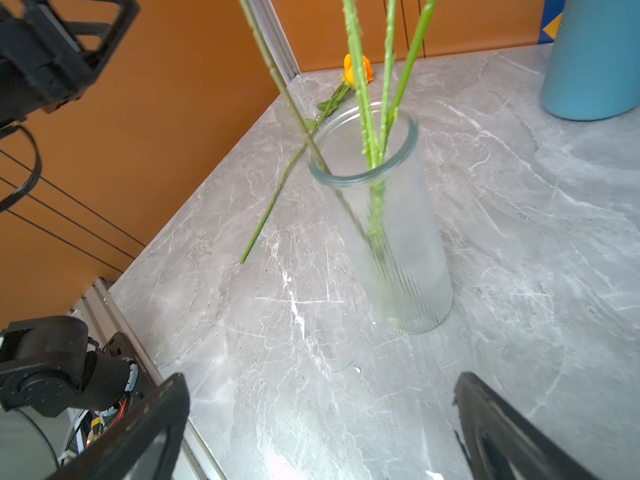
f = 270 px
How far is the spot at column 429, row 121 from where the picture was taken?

44 centimetres from the camera.

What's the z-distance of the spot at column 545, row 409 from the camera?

Roughly 21 centimetres from the viewpoint.

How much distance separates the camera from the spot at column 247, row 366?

It's 34 centimetres away.

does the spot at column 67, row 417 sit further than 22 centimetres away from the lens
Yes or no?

yes

